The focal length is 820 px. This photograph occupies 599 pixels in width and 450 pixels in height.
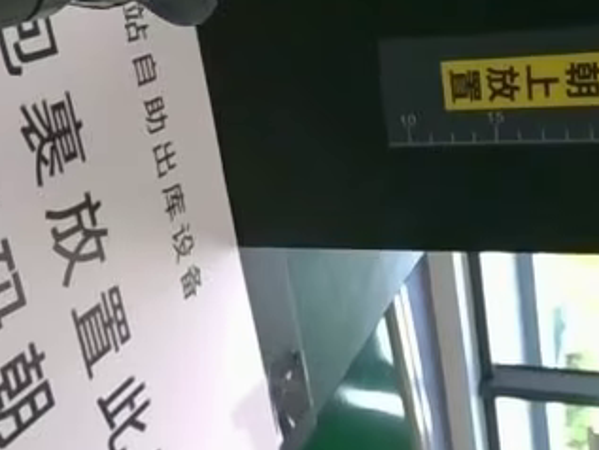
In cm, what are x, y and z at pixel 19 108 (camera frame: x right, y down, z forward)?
(-10.3, -4.3, 30.0)

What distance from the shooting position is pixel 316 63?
0.382m

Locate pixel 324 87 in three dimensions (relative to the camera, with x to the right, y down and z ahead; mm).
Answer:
(12, -65, 384)

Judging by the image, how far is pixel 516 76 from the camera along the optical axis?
1.126 ft

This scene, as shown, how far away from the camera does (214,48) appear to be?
40.2 cm

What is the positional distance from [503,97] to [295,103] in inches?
3.96

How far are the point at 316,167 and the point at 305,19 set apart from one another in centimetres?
7.3

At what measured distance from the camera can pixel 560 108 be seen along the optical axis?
34.0 centimetres

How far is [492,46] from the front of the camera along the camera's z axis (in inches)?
13.49

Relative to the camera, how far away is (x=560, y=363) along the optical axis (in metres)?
3.205

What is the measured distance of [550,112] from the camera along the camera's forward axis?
34.2 cm

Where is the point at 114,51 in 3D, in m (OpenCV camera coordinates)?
(-0.080, -0.075, 0.349)

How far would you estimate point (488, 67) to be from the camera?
0.347 meters

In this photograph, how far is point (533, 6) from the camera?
1.080ft

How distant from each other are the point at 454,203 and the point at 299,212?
82mm
